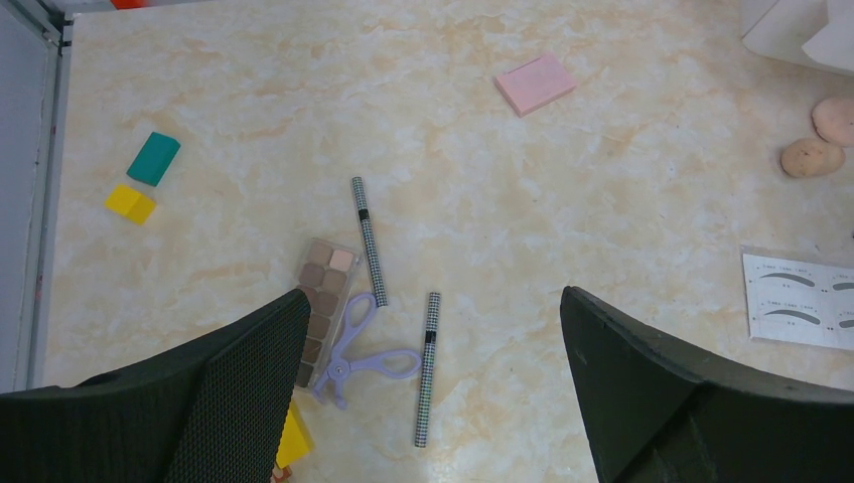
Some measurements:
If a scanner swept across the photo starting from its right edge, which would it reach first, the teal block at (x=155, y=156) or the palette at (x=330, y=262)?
the palette

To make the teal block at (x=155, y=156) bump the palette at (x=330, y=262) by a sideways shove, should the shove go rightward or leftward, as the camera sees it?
rightward

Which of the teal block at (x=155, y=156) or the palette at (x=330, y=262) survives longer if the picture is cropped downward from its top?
the palette

